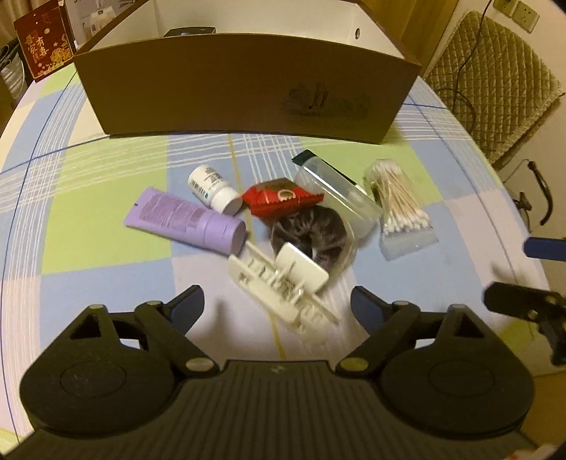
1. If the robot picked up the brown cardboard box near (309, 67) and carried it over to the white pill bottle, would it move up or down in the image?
Down.
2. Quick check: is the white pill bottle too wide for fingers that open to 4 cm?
No.
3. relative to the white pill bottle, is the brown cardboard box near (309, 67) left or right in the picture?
Right.
